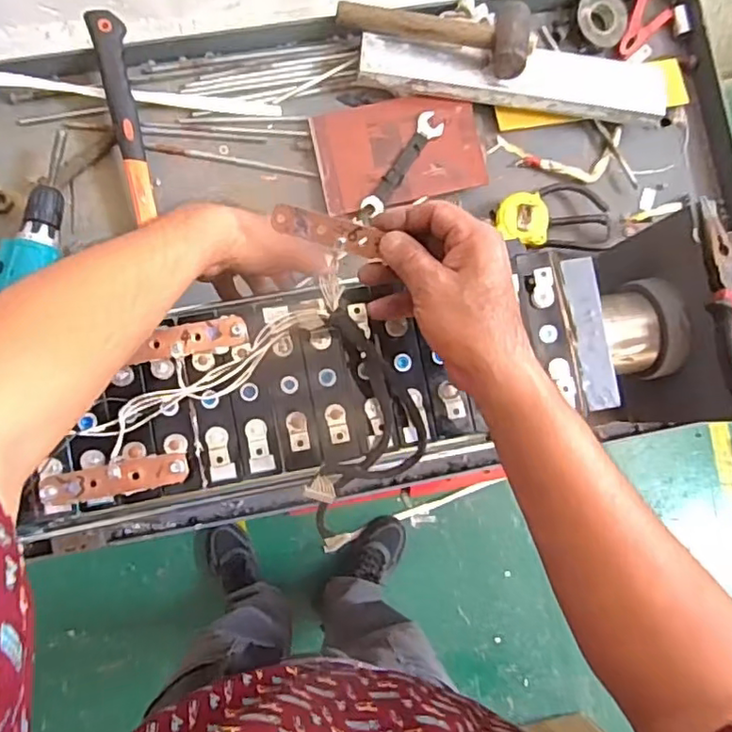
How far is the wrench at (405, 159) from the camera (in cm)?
77.7
